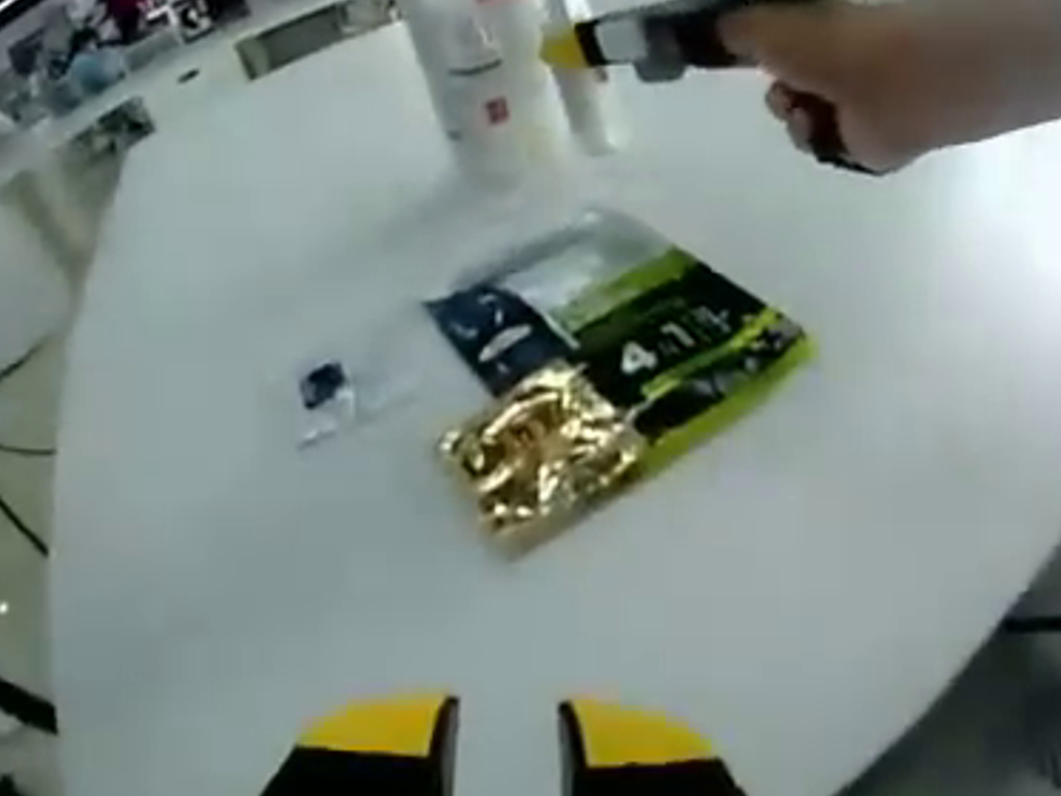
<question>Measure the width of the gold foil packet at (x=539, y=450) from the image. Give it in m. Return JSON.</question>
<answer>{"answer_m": 0.06}</answer>
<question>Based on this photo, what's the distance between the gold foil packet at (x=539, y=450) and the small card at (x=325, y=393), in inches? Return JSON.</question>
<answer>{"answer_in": 4}</answer>
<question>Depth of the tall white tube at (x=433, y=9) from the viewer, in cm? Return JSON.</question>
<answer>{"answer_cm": 29}</answer>
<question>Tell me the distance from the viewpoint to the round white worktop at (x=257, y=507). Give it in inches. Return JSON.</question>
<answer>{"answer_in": 9}</answer>
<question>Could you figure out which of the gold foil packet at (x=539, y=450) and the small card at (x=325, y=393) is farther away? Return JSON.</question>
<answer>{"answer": "small card"}</answer>
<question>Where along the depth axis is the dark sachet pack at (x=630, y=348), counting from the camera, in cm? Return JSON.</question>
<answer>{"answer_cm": 24}</answer>
